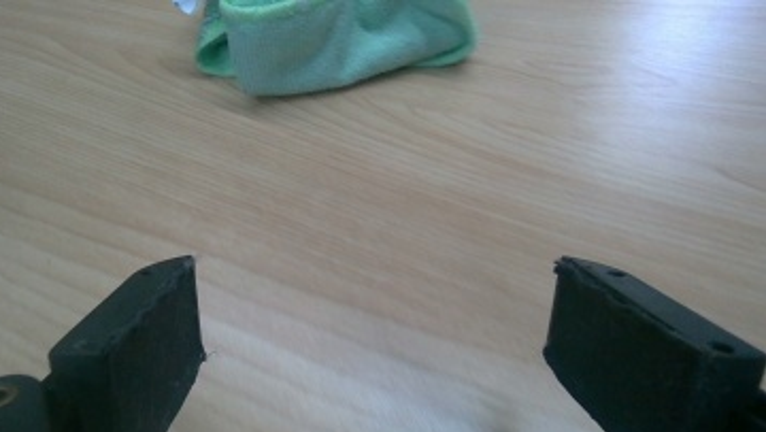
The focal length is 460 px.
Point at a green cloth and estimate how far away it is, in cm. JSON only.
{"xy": [298, 47], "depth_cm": 20.0}
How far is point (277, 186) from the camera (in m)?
0.187
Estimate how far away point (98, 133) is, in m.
0.224
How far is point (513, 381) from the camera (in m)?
0.130
